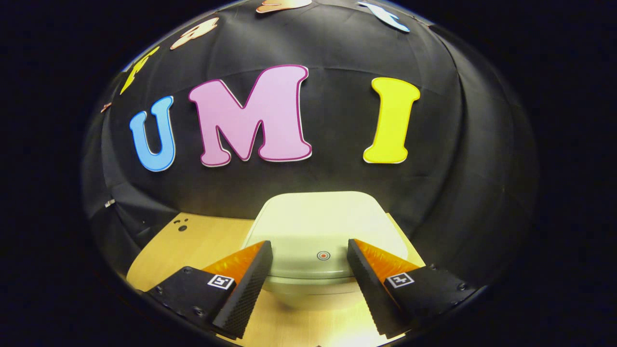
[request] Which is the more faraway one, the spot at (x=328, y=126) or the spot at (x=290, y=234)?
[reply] The spot at (x=328, y=126) lies farther out.
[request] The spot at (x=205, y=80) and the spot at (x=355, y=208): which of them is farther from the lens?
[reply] It would be the spot at (x=205, y=80).
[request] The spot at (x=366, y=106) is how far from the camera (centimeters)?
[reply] Roughly 33.7 centimeters from the viewpoint.
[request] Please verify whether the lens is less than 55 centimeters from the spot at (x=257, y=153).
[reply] Yes.
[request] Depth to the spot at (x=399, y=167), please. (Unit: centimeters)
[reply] Its depth is about 42.8 centimeters.
